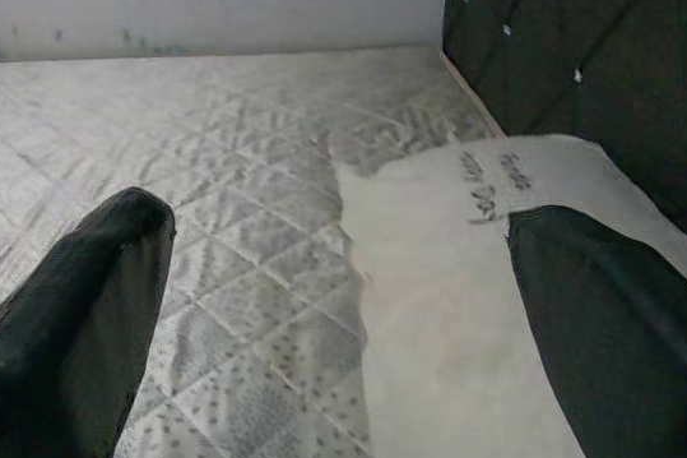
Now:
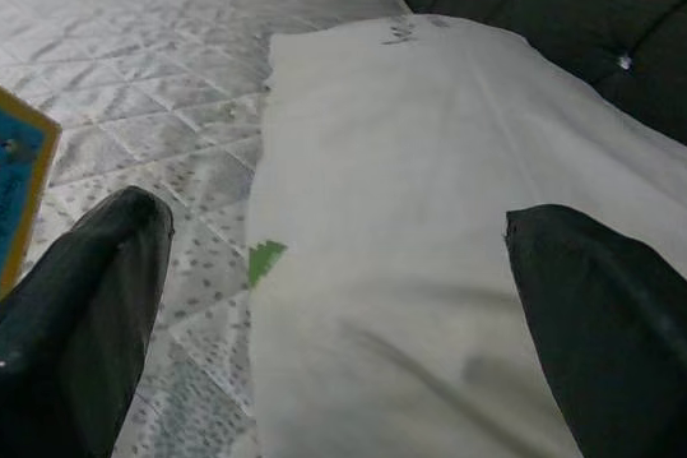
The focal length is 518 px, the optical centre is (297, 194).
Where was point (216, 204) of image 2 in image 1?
[326, 386]
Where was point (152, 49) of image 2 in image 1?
[222, 183]
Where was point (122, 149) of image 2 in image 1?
[226, 332]
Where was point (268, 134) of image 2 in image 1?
[372, 333]
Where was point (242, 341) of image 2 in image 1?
out of view
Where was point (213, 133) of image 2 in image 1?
[303, 288]
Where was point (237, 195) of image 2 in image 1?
[343, 369]
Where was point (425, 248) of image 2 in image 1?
out of view
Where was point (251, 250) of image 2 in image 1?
out of view
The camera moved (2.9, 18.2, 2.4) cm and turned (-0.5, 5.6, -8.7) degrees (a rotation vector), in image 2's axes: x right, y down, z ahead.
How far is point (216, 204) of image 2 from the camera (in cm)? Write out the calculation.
Same point in image 1: (326, 386)
Lens distortion: small
Corrected for the turn = (326, 386) rotated by (0.5, -5.6, 8.7) degrees = (246, 380)
Parallax in y = 380 − 204 = 176 px
Pixels from centre = 380 − 194 = 186 px
Depth = (focal length × move down − pixels from centre × move ahead) ÷ parallax = (518 × 18.2 − 186 × 2.4) ÷ 176 = (9427.6 − 446.4) ÷ 176 = 8981.2 ÷ 176 = 51.0 cm
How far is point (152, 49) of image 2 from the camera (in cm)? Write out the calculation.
Same point in image 1: (222, 183)
Lens distortion: small
Corrected for the turn = (222, 183) rotated by (0.5, -5.6, 8.7) degrees = (173, 163)
Parallax in y = 163 − 49 = 114 px
Pixels from centre = 163 − 194 = -31 px
Depth = (focal length × move down − pixels from centre × move ahead) ÷ parallax = (518 × 18.2 − (-31) × 2.4) ÷ 114 = (9427.6 − (-74.4)) ÷ 114 = 9502 ÷ 114 = 83.4 cm
